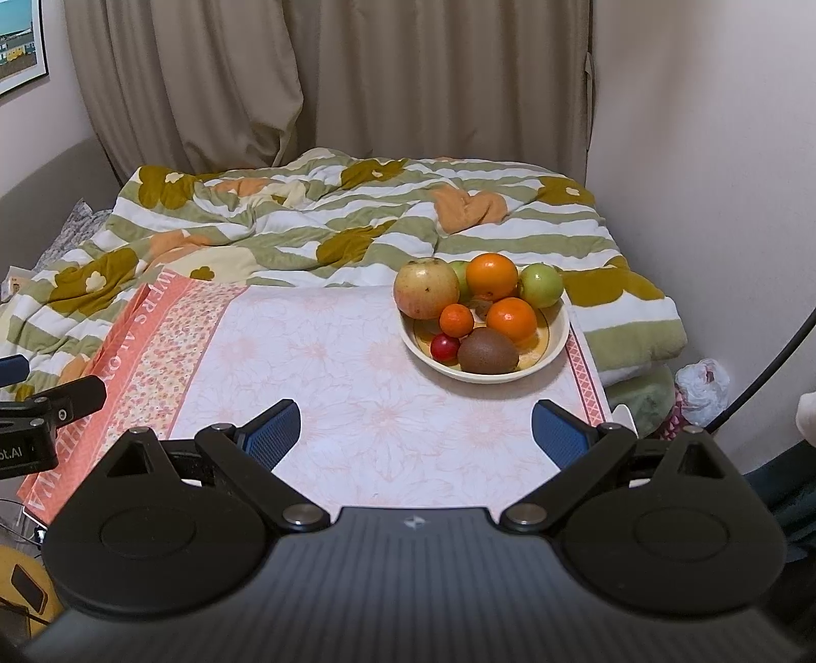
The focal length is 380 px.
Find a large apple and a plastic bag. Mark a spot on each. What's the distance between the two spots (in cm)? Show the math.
Large apple: at (426, 287), depth ≈ 39.2 cm
Plastic bag: at (704, 382), depth ≈ 65.6 cm
Offset across the image ≈ 65.9 cm
Depth offset = 65.6 - 39.2 = 26.4 cm
Distance = √(offset across the image² + depth offset²) = √(65.9² + 26.4²) = 71.0 cm
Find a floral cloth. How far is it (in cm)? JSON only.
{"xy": [356, 378], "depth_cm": 40.7}
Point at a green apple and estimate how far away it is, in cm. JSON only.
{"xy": [540, 284], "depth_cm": 41.2}
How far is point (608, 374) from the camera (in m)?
0.585
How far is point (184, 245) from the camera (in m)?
0.940
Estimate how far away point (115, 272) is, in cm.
87.6
